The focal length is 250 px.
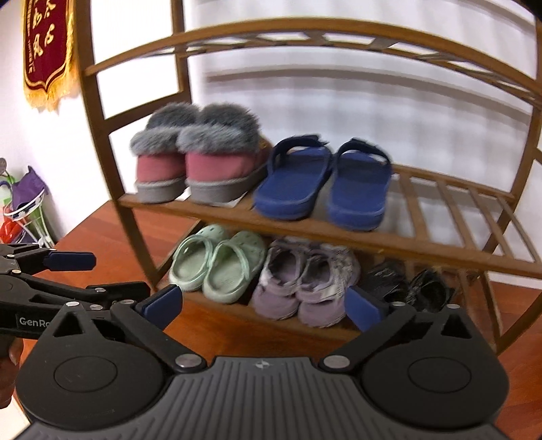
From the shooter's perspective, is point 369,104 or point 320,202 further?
point 369,104

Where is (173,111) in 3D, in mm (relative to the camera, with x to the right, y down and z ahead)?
(-128, -161, 312)

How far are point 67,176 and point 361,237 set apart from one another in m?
1.220

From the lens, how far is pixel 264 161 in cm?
34.7

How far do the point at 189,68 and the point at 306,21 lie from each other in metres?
0.413

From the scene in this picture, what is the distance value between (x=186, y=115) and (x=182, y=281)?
0.899 feet

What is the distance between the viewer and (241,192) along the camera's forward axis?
30.3 cm

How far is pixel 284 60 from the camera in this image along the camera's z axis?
383 millimetres

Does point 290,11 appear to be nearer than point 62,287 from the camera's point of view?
No

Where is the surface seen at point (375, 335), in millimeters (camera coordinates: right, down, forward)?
(33, 33, 66)

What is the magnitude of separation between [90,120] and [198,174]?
0.559ft

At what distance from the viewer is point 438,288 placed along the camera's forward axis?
0.312m

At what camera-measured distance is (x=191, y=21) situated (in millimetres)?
376

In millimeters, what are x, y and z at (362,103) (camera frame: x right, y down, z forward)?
(171, -215, 381)

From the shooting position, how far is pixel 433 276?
1.081 ft

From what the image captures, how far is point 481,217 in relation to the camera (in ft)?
1.287

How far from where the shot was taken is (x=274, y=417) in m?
0.039

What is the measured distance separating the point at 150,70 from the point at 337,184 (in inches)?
20.39

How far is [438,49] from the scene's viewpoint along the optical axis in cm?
11.3

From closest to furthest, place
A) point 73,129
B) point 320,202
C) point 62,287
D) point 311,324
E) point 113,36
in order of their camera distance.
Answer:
1. point 62,287
2. point 320,202
3. point 311,324
4. point 113,36
5. point 73,129

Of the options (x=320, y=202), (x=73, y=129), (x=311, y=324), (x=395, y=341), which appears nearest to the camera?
(x=395, y=341)

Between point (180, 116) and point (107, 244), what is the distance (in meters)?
0.506

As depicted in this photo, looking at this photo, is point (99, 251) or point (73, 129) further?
point (73, 129)
